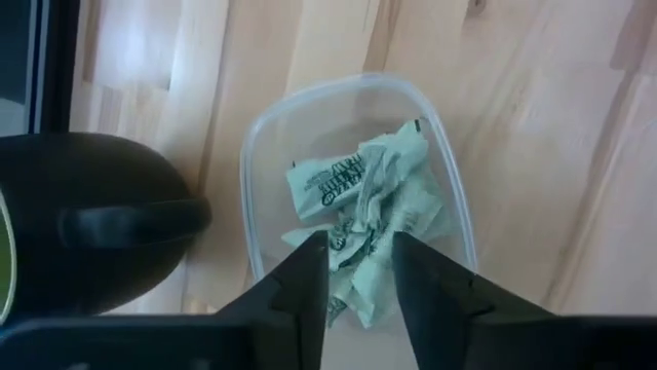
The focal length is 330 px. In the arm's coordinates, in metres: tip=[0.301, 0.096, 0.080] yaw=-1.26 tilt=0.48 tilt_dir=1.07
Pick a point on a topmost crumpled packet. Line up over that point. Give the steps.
Topmost crumpled packet: at (360, 231)
Spot straight below the gripper: (388, 228)
Error right in the picture ≈ -0.013 m
Error up in the picture ≈ -0.001 m
Picture right, in the arm's axes = (cos(yaw), sin(yaw)) = (cos(-1.26), sin(-1.26)) = (0.306, -0.952)
Picture up, in the arm's axes = (-sin(yaw), cos(yaw)) = (0.952, 0.306)
Move = error right * picture right + error up * picture up = -0.013 * (0.306, -0.952) + (-0.001) * (0.952, 0.306) = (-0.005, 0.012) m
Goal = tip + move = (0.301, 0.096) + (-0.005, 0.012) = (0.296, 0.108) m
Distance to move = sqrt((-0.005)^2 + 0.012^2) = 0.013 m
Lined up to begin with (within 0.02 m)? 0.013 < 0.02, so yes
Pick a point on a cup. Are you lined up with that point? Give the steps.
Cup: at (82, 225)
Spot straight below the gripper: (388, 228)
Error right in the picture ≈ -0.116 m
Error up in the picture ≈ 0.004 m
Picture right, in the arm's axes = (cos(yaw), sin(yaw)) = (cos(-1.26), sin(-1.26)) = (0.306, -0.952)
Picture up, in the arm's axes = (-sin(yaw), cos(yaw)) = (0.952, 0.306)
Move = error right * picture right + error up * picture up = -0.116 * (0.306, -0.952) + 0.004 * (0.952, 0.306) = (-0.032, 0.112) m
Goal = tip + move = (0.301, 0.096) + (-0.032, 0.112) = (0.269, 0.208) m
Distance to move = sqrt((-0.032)^2 + 0.112^2) = 0.116 m
Lined up (within 0.02 m)? 0.116 >= 0.02, so no
